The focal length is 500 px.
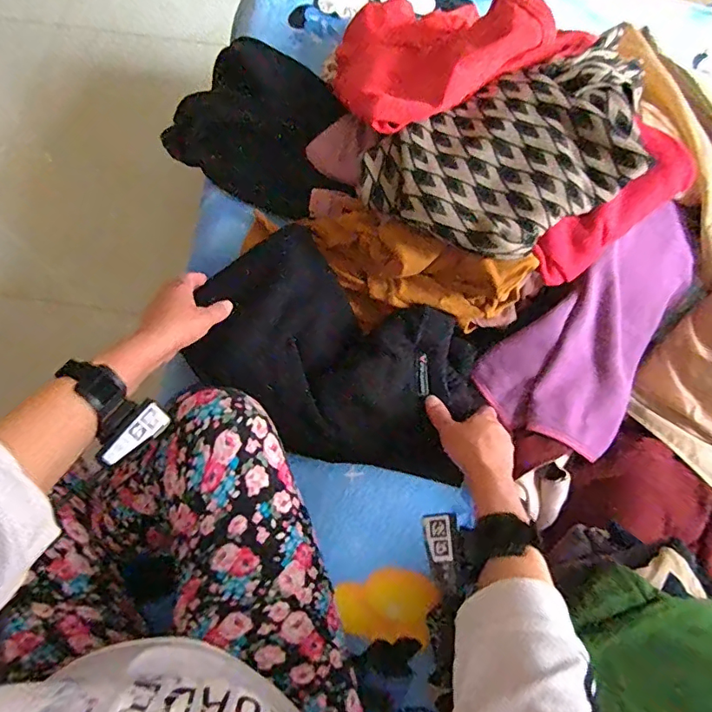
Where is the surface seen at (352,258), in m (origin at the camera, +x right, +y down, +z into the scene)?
(-0.006, -0.126, 0.635)

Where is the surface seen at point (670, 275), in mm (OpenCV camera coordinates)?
(378, -98, 626)

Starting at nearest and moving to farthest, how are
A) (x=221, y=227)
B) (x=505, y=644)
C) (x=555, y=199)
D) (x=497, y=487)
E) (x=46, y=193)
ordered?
(x=505, y=644) < (x=497, y=487) < (x=555, y=199) < (x=221, y=227) < (x=46, y=193)

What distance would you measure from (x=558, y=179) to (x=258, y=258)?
36.0 cm

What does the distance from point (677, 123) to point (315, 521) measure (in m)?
0.638

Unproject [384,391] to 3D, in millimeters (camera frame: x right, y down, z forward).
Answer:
(33, 42, 611)

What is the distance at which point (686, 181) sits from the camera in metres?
0.557

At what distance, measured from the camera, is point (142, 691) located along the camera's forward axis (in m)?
0.333

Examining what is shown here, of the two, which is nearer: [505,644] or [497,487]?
[505,644]

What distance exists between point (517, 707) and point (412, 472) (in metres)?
0.290

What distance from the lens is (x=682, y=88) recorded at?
1.982 feet

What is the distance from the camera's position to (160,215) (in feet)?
4.838

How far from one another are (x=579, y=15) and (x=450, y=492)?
0.786 meters

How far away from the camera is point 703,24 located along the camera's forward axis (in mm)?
825

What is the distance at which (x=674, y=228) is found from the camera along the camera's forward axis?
60.6 cm

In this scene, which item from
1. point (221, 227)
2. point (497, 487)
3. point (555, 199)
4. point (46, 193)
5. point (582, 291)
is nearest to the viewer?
point (497, 487)

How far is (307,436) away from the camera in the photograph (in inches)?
23.97

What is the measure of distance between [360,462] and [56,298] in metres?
1.158

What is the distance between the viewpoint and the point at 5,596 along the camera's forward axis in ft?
1.116

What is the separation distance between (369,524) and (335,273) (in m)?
0.310

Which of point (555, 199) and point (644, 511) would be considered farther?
point (644, 511)

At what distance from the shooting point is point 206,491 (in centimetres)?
45.0

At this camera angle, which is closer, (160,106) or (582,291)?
(582,291)
